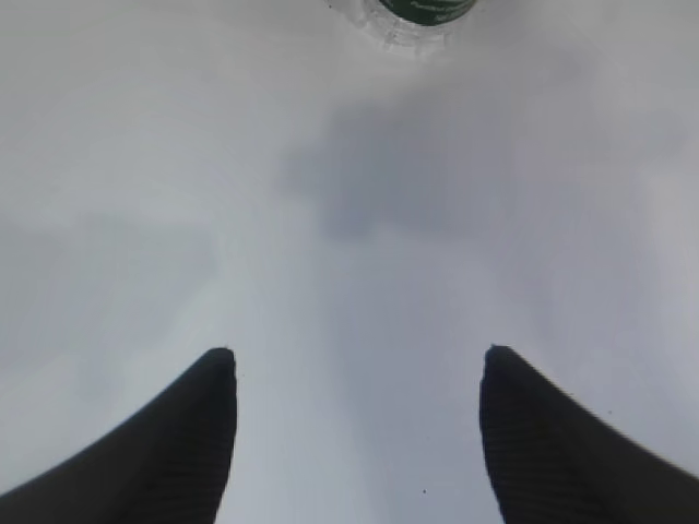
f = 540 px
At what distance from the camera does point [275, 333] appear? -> 23.2 cm
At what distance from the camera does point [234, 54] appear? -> 23.2 cm
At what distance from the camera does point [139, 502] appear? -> 6.9 cm
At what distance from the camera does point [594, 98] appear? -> 25.7 cm
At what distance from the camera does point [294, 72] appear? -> 23.6 cm
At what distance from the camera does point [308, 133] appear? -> 23.6 cm
